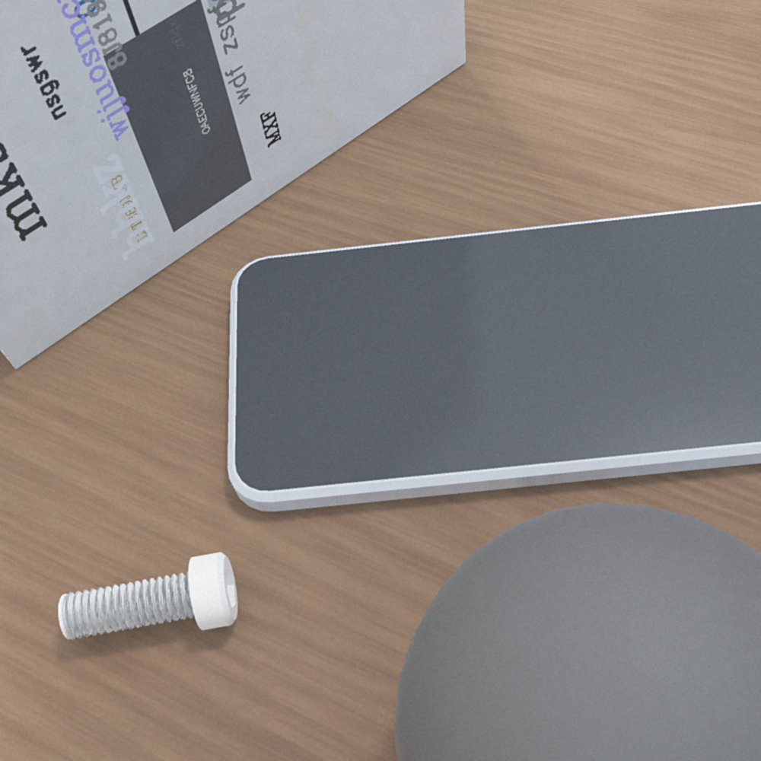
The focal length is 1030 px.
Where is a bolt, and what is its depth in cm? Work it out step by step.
Pixel: (155, 601)
Edge pixels: (58, 618), (235, 587)
Size in pixels = sqrt((235 - 58)^2 + (618 - 587)^2) = 180 px
Real size: about 3.7 cm
Depth = focal length * real size / size in pixels = 1030 * 3.7 / 180 = 21.2 cm
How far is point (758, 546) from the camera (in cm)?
22.3
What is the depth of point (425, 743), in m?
0.153
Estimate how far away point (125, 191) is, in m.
0.253
